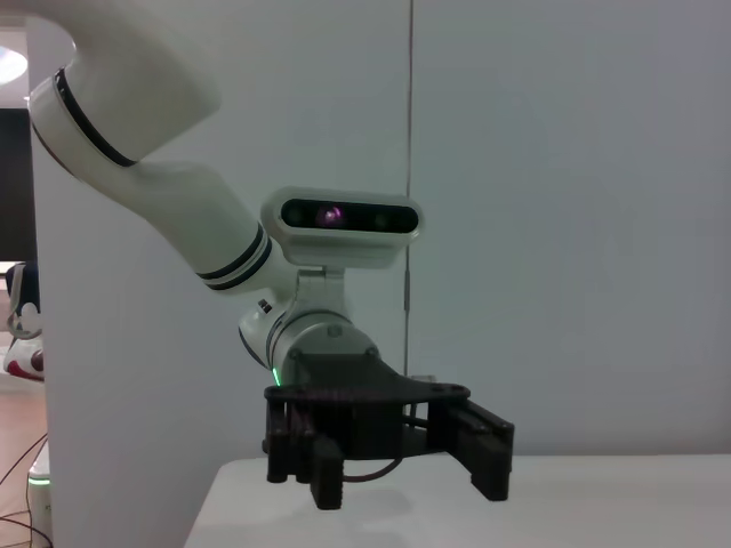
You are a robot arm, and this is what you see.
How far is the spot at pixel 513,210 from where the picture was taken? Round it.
approximately 76 cm
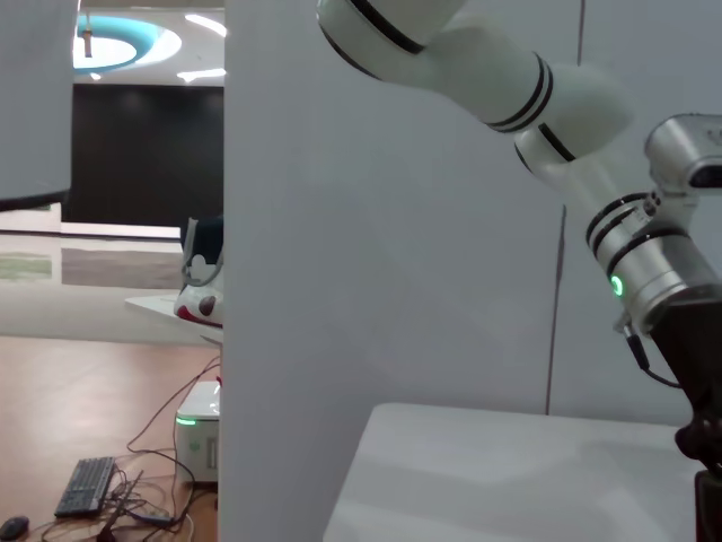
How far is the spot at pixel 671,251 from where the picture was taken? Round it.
approximately 50 cm
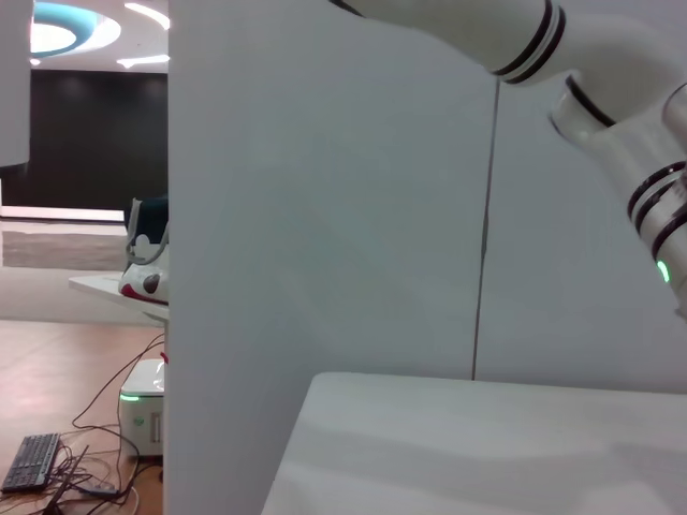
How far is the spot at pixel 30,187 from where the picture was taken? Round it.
approximately 371 cm
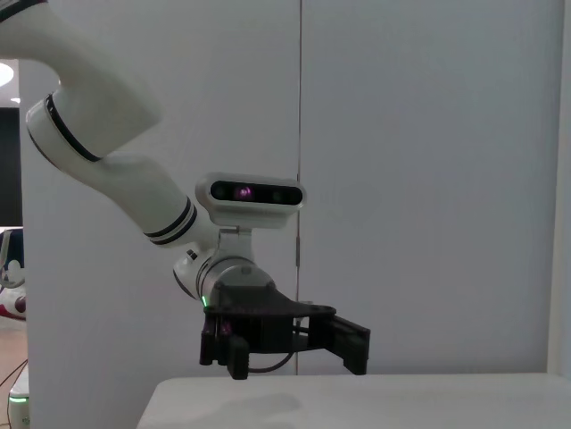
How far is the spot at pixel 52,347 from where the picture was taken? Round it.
approximately 78 cm
